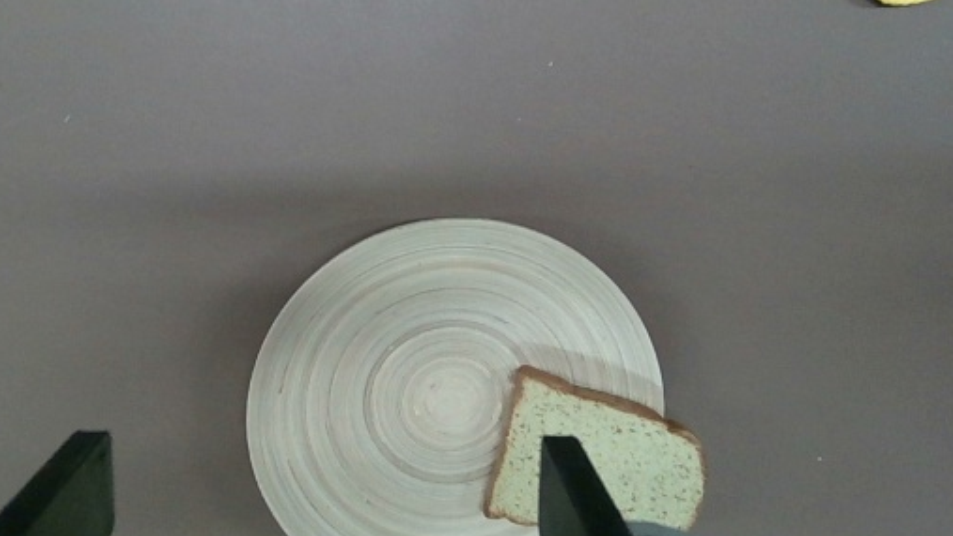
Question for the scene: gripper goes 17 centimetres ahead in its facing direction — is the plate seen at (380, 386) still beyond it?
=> yes
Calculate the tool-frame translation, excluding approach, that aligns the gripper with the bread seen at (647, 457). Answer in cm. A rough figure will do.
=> right: 20, down: 17
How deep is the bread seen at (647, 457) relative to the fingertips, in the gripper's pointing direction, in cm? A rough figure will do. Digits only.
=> 33
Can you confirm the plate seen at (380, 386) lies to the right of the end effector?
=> yes
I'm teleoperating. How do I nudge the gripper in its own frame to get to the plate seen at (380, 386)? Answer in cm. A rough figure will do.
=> right: 1, down: 13, forward: 37
